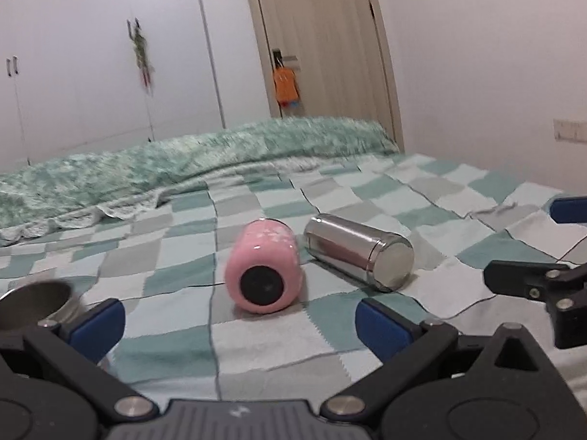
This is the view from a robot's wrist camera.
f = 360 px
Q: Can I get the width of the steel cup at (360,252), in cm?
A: 6.3 cm
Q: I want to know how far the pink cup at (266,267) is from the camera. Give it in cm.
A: 36.3 cm
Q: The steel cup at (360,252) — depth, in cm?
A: 38.3 cm
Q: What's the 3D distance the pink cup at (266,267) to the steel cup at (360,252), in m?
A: 0.108 m
